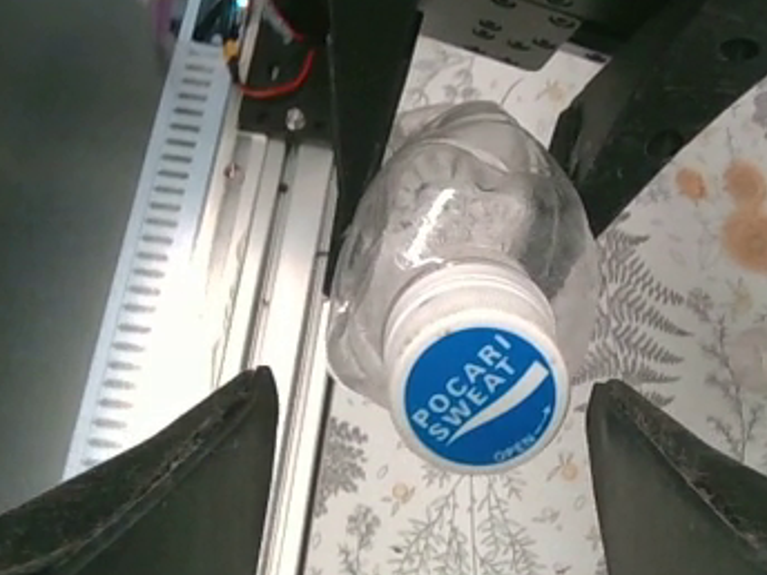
* **Euclidean distance to the plain bottle seen at (469, 275) from fingertips:** 2.2 cm
* **sideways move to the cap seen at (478, 382):** right 0.7 cm
* **the cap seen at (478, 382) z distance from camera:** 13.6 cm
